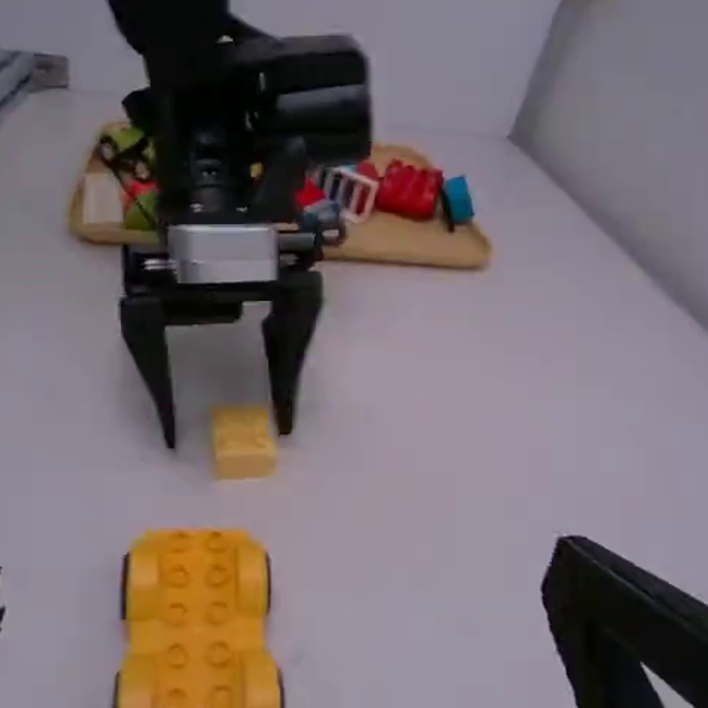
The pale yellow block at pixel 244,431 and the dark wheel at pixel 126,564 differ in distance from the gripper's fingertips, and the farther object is the pale yellow block.
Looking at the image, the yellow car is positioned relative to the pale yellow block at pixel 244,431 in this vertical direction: down.
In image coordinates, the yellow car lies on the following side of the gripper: left.
